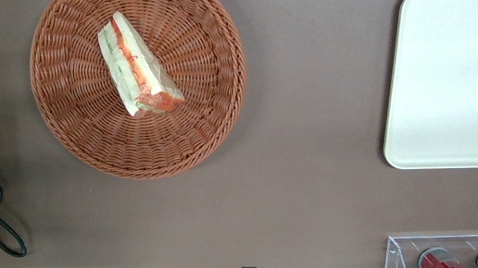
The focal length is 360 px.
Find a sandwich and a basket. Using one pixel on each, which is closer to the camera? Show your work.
Sandwich: at (137, 68), depth ~ 43.4 cm
Basket: at (196, 127), depth ~ 53.7 cm
Depths: 43.4 < 53.7
Closer to the camera: sandwich
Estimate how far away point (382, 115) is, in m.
0.538
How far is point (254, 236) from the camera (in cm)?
60.8
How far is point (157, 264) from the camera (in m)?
0.634
